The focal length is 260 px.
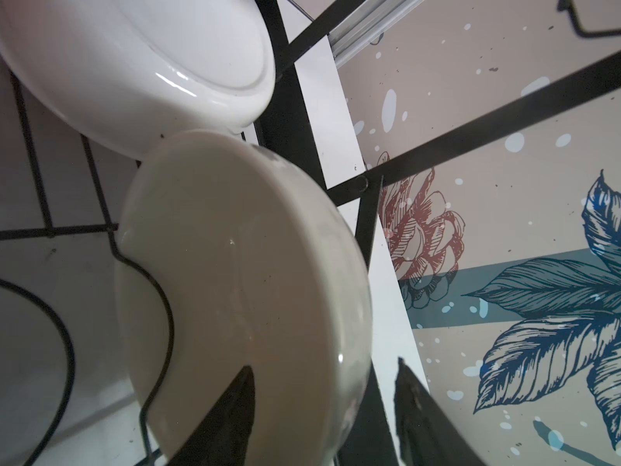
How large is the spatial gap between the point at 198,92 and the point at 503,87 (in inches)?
16.29

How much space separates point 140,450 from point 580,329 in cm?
47.9

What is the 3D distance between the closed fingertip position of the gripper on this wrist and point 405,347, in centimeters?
31.2

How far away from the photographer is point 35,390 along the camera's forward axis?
110 millimetres

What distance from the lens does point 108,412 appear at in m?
0.122

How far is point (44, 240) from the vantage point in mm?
119

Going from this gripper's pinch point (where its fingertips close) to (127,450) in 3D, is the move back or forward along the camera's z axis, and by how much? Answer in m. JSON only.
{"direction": "forward", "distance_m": 0.029}

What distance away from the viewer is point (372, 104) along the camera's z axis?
46.5 cm

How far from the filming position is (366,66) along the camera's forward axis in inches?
18.30

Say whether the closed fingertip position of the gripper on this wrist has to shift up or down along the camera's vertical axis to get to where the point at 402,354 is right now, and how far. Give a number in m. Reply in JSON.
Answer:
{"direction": "down", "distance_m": 0.106}

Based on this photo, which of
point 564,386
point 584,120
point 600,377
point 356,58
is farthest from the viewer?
point 356,58

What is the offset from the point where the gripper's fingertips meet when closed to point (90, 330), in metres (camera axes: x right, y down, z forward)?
(-0.103, -0.009, 0.029)

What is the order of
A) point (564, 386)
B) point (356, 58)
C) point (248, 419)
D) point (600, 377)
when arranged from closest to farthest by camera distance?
point (248, 419)
point (600, 377)
point (564, 386)
point (356, 58)

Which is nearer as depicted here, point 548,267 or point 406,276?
point 548,267

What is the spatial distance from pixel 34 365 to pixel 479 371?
51.2cm

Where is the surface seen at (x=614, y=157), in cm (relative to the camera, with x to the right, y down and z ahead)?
(36.1, -8.4, 28.3)

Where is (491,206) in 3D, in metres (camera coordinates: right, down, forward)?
(0.269, -0.037, 0.368)

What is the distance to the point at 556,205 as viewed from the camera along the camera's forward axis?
322 millimetres

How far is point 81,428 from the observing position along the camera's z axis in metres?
0.115

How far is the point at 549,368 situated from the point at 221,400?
1.560ft

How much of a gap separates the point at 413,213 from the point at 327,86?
236 millimetres

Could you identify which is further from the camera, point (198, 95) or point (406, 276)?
point (406, 276)

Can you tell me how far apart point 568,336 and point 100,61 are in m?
0.516

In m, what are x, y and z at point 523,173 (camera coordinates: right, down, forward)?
(0.294, -0.077, 0.340)

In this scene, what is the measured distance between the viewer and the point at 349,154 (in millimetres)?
377

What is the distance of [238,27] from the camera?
135 mm

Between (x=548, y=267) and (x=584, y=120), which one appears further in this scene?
(x=548, y=267)
